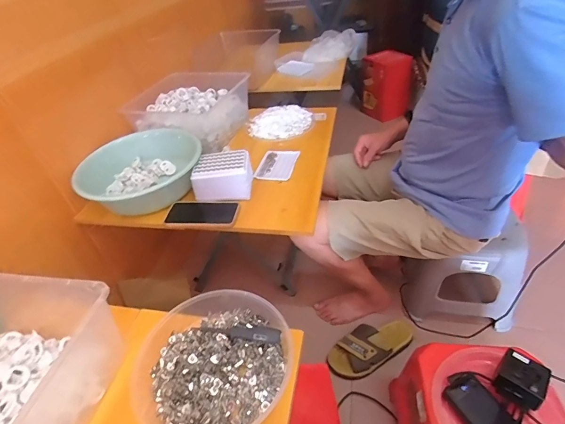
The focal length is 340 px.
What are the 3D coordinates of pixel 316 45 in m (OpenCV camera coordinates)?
(0.139, -0.689, 1.417)

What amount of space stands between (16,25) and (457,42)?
3.590 ft

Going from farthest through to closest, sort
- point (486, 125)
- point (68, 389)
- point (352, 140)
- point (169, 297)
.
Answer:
point (352, 140)
point (169, 297)
point (486, 125)
point (68, 389)

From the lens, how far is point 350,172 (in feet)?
3.27

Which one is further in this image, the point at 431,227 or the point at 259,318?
the point at 431,227

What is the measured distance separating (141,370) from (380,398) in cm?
69.4

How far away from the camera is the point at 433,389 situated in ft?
2.20

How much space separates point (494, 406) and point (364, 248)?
39.4 cm

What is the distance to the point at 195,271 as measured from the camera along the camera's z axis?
118.9cm

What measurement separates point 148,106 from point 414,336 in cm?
106.3

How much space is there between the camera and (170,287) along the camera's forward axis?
1.04 meters

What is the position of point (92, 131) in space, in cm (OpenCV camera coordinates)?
(-61.4, -26.1, 110.8)

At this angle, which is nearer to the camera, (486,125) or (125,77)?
(486,125)

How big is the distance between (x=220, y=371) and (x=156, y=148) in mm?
642

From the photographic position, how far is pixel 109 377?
51.7 centimetres

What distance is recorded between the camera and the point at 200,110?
1.03 meters

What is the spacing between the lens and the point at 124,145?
0.89 metres

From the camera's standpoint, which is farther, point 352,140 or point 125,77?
point 352,140

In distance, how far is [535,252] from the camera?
1551 mm

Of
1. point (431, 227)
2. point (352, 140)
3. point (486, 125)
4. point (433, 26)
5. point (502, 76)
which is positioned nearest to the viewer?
point (502, 76)

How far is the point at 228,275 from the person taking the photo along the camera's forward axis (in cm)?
121.1

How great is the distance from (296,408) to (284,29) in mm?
2502

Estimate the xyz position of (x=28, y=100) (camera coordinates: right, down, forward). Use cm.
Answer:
(-74.4, -32.7, 100.1)
